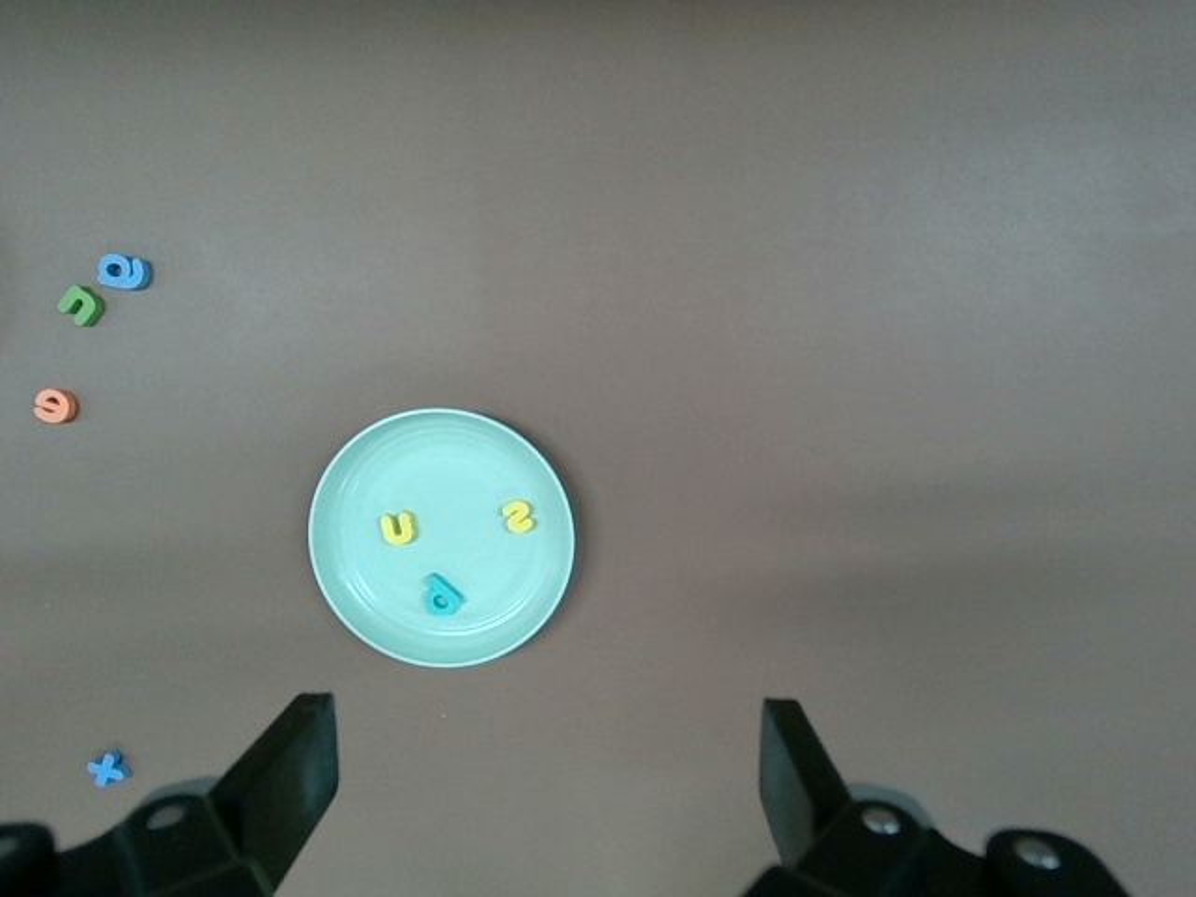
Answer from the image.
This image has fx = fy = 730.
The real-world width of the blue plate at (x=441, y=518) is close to 20.0 cm.
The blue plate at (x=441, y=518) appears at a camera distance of 55.7 cm.
